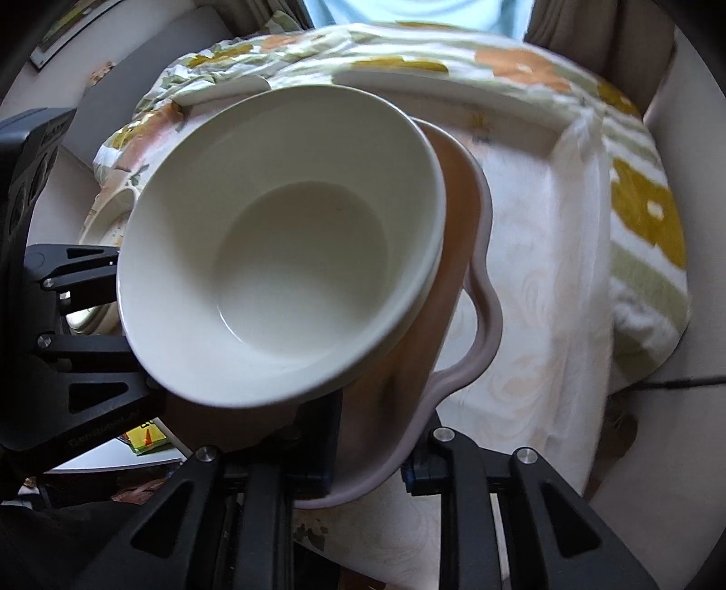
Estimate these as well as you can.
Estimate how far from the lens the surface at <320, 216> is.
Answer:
about 133 mm
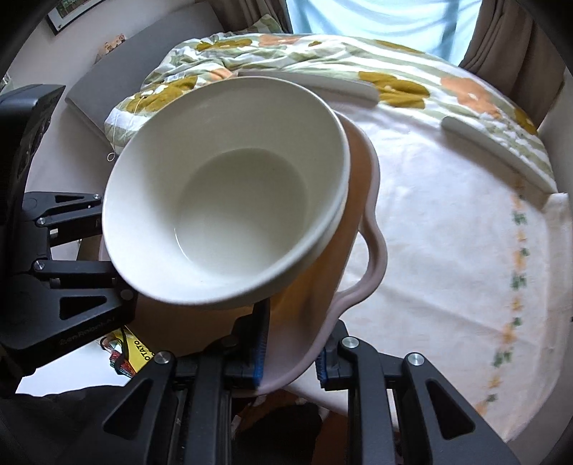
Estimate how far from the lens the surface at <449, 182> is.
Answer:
about 214 mm
